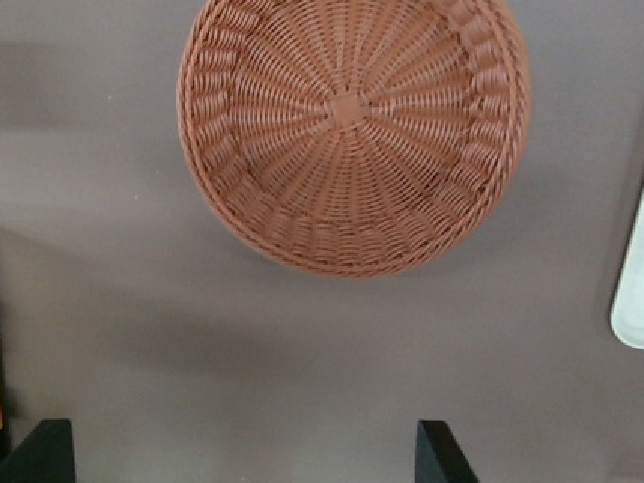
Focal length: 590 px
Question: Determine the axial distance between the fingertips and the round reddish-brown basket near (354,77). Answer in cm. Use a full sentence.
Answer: The remaining forward travel before the fingers are even with the round reddish-brown basket near (354,77) is 37.8 cm.

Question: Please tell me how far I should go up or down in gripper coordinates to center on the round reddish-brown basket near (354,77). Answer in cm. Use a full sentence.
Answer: The gripper's vertical error to the round reddish-brown basket near (354,77), expressed in its own frame, is 13.7 cm up.

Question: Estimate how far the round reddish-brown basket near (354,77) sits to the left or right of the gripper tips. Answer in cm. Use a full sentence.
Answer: Centering the tool tip on the round reddish-brown basket near (354,77) calls for a sideways translation of 6.8 cm to the right.

